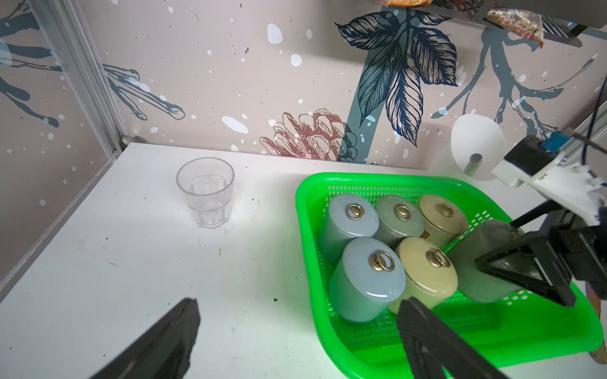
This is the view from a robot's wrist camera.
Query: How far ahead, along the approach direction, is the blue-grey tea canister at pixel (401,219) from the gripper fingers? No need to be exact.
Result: 20 cm
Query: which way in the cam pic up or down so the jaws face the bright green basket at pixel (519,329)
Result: down
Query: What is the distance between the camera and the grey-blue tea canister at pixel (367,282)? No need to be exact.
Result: 23 cm
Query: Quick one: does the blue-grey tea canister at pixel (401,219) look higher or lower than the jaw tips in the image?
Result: higher
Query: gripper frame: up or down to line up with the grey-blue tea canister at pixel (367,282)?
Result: down
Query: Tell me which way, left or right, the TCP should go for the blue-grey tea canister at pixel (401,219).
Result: right
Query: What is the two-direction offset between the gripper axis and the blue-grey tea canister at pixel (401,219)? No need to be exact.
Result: right by 15 cm, down by 10 cm
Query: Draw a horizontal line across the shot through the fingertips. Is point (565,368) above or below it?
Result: below
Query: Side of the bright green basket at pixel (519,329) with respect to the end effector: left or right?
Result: right
